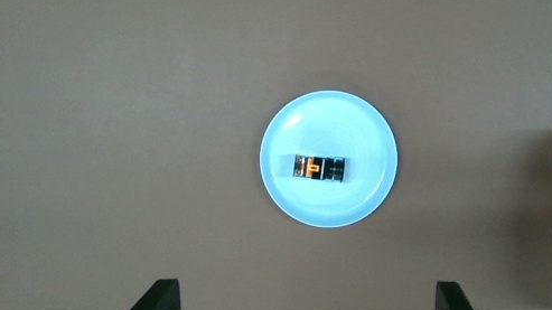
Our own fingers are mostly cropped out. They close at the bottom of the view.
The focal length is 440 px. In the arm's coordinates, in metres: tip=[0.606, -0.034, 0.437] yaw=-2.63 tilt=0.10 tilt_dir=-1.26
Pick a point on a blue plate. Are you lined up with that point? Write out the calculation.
Blue plate: at (323, 124)
Spot straight below the gripper: (322, 187)
Error right in the picture ≈ 0.002 m
Error up in the picture ≈ 0.087 m
Picture right, in the arm's axes = (cos(yaw), sin(yaw)) = (cos(-2.63), sin(-2.63)) = (-0.872, -0.490)
Picture up, in the arm's axes = (-sin(yaw), cos(yaw)) = (0.490, -0.872)
Move = error right × picture right + error up × picture up = 0.002 × (-0.872, -0.490) + 0.087 × (0.490, -0.872) = (0.041, -0.077) m
New position = tip + move = (0.606, -0.034) + (0.041, -0.077) = (0.647, -0.111) m
Length of the move = √(0.041² + (-0.077)²) = 0.087 m
Lined up (within 0.02 m)? 0.087 ≥ 0.02, so no
